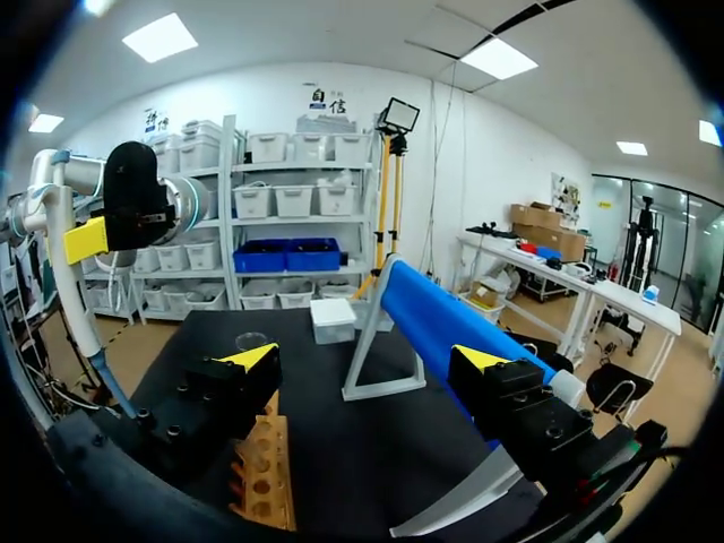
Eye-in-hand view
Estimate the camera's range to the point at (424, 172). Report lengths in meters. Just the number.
2.43
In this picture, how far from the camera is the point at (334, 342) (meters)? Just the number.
0.58
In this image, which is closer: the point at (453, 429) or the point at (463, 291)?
point at (453, 429)
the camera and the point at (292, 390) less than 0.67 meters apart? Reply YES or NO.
YES
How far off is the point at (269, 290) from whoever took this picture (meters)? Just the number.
2.07
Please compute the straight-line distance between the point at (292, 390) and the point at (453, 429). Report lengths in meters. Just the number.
0.31
